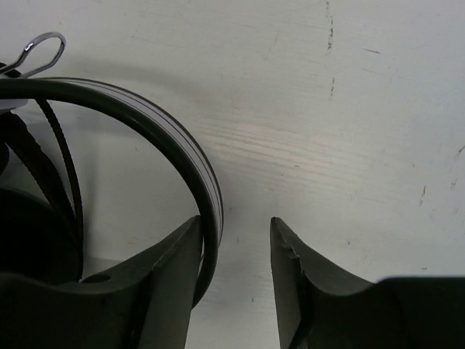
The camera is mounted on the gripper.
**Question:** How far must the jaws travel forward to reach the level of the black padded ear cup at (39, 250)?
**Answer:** 2.1 centimeters ahead.

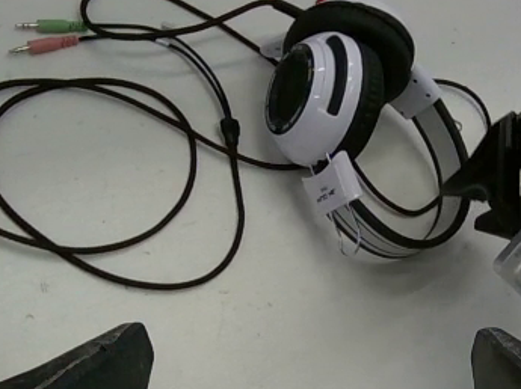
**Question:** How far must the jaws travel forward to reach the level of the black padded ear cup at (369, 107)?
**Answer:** 25.9 centimeters ahead.

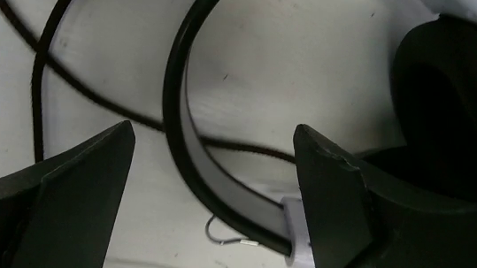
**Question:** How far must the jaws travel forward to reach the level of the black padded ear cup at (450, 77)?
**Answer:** 1.6 centimeters ahead.

